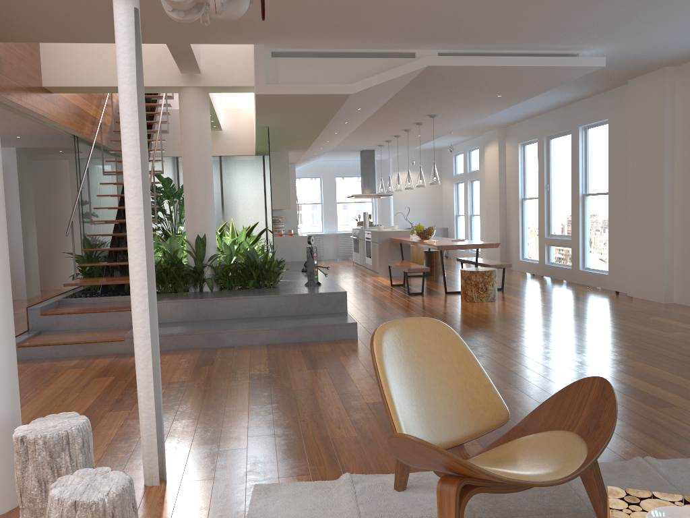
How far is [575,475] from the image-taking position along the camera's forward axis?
5.97 feet

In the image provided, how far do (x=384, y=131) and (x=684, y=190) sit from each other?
4762mm

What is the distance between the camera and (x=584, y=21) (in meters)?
5.02

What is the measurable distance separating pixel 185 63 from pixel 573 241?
624cm

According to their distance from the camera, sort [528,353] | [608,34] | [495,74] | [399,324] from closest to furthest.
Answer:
[399,324], [528,353], [608,34], [495,74]

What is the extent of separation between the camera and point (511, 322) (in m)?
6.15

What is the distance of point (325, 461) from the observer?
2.83 metres

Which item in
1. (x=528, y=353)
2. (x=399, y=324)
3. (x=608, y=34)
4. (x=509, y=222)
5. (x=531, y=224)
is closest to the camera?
(x=399, y=324)

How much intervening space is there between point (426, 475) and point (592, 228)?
707cm

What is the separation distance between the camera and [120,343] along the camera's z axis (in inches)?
208

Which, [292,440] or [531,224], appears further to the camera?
[531,224]

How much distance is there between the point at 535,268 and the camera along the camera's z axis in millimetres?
10435

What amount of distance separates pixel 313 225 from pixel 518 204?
611 centimetres

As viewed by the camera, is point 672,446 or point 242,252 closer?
point 672,446

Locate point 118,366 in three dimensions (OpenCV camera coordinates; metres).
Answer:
(-1.82, 0.87, 4.82)

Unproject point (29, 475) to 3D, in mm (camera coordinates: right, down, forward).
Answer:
(-1131, 778, 2145)

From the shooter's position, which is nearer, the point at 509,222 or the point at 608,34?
the point at 608,34

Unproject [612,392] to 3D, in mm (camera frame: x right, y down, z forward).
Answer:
(945, 469, 2108)

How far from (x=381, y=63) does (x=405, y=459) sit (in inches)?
178

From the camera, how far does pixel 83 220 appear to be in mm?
7847

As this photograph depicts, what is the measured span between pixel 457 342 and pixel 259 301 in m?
3.84

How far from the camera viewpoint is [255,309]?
6.03 metres

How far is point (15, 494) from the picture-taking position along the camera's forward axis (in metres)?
2.47
